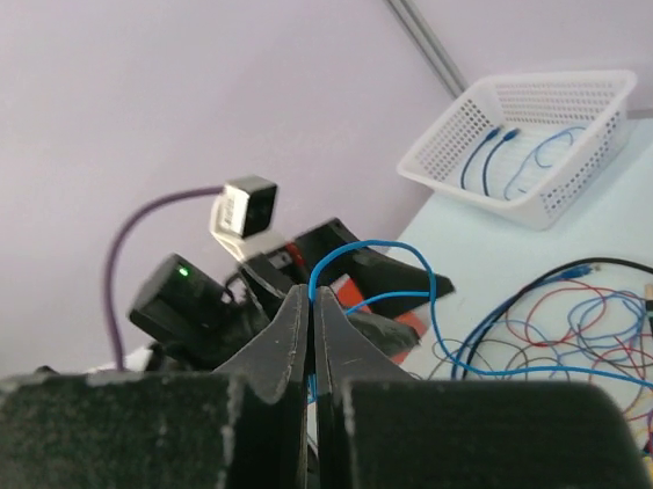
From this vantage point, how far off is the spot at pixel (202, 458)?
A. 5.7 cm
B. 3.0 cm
B. 3.0 cm
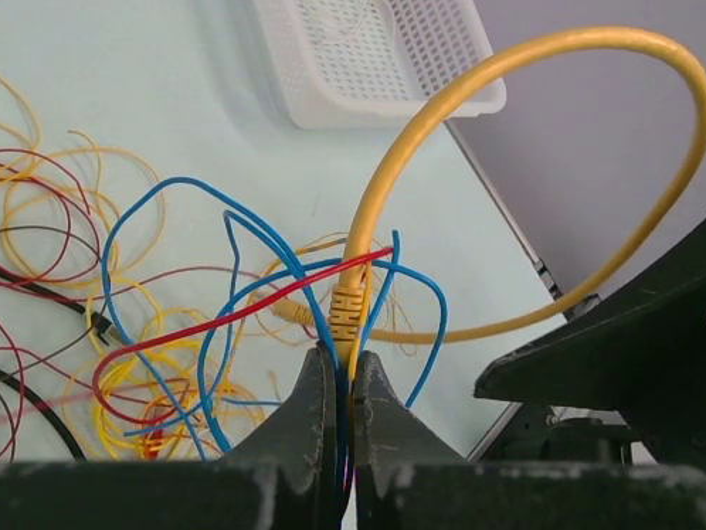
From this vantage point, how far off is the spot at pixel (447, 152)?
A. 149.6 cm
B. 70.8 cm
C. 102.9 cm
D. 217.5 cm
B. 70.8 cm
